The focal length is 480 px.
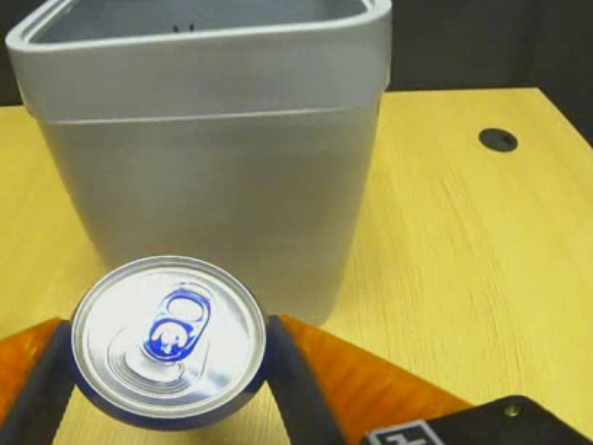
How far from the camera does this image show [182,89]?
189 millimetres

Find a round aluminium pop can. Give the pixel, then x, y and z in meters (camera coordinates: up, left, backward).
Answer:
[169, 342], at (-0.042, 0.036, -0.132)

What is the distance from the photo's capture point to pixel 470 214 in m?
0.470

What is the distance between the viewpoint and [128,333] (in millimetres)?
133

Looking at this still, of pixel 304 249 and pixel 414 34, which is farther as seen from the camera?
pixel 414 34

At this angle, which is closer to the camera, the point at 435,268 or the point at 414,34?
the point at 435,268

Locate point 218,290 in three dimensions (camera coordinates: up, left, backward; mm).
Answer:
(-25, 24, -148)

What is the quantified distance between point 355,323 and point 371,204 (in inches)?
6.38

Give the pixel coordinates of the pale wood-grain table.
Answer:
(512, 275)

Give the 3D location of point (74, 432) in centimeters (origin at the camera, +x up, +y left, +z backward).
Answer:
(-18.5, 14.3, -28.1)

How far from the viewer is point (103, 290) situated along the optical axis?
0.455 ft

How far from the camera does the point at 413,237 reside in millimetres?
448

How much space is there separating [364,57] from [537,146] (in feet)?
1.597

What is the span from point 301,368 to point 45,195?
452 mm

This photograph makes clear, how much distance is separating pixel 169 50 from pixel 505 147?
1.694ft

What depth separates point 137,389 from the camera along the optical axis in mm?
125

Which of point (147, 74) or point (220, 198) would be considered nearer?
point (147, 74)

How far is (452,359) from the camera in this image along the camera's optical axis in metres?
0.346

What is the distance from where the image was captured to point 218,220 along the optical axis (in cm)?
25.8
